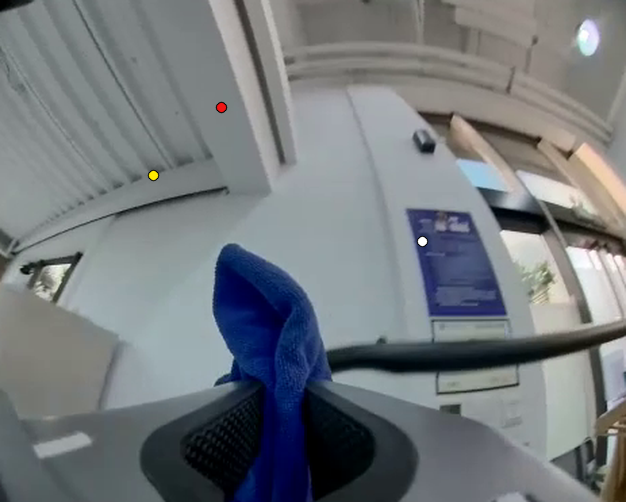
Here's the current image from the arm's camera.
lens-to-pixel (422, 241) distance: 73 cm
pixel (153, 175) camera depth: 119 cm
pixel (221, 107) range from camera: 70 cm
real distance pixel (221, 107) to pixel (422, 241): 92 cm
